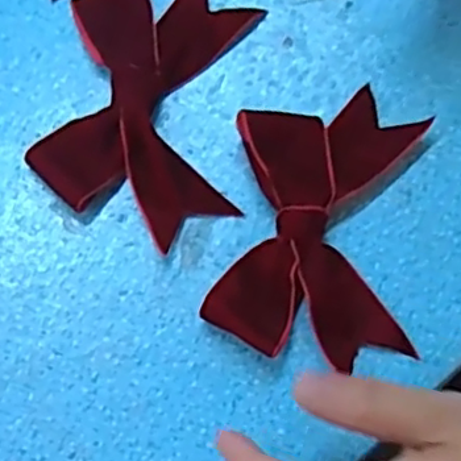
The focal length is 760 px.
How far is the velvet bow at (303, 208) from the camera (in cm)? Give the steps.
Edges: (350, 99), (350, 373)
Actual size ≈ 12.5 cm
Size in the image = 373 − 99 = 274 px
Distance = focal length × actual size / size in the image = 760 × 12.5 / 274 = 34.7 cm
